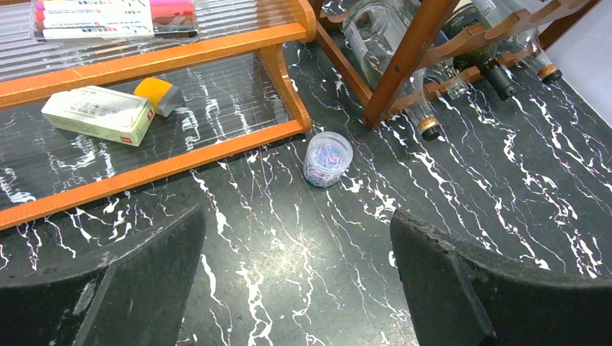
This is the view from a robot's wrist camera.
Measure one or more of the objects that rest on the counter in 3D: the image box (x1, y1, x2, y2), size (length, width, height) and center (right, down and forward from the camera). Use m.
clear plastic cup: [302, 132, 353, 187]; [0.060, 0.056, 0.056]; [0.025, -0.012, 0.425] m

